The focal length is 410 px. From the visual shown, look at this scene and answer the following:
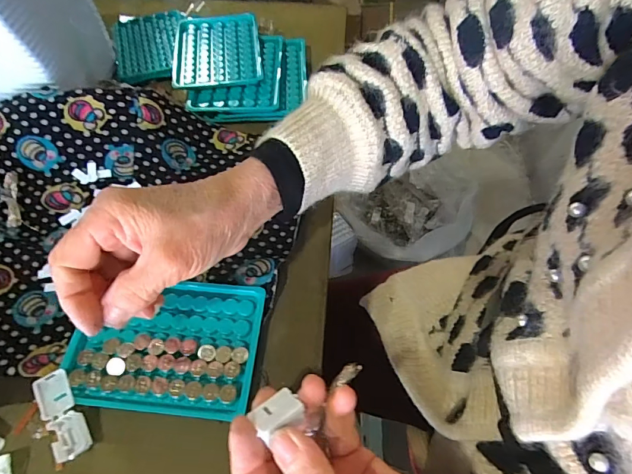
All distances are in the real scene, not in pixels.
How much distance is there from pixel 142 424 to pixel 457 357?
240mm

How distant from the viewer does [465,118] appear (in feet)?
1.043

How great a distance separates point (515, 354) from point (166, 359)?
22.1 cm

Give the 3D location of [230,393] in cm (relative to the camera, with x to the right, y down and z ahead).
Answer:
(-5.7, 10.4, 26.8)

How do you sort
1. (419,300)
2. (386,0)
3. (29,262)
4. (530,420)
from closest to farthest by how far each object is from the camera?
(530,420) → (29,262) → (419,300) → (386,0)

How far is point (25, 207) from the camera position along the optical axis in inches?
13.70

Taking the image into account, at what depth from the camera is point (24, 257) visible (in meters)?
0.326

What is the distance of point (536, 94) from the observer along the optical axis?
0.285m

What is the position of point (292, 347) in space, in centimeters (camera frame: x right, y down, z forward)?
(-1.7, 8.1, 30.0)

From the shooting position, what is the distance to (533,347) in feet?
0.727

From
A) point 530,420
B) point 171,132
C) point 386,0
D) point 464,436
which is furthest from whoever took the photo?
point 386,0

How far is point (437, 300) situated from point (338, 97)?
247mm

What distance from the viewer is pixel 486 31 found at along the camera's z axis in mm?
270

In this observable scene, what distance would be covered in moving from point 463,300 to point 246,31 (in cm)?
39.1

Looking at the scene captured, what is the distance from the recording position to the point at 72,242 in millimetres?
215

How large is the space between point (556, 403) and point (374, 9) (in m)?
1.787

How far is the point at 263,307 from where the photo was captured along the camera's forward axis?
309mm

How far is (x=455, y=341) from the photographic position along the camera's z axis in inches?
13.44

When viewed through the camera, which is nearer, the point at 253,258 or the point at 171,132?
the point at 253,258

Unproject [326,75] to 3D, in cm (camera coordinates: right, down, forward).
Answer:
(0.8, -11.5, 29.1)

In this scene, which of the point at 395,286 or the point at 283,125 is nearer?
the point at 283,125

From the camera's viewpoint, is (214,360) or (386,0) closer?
(214,360)

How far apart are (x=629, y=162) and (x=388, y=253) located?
0.811 meters
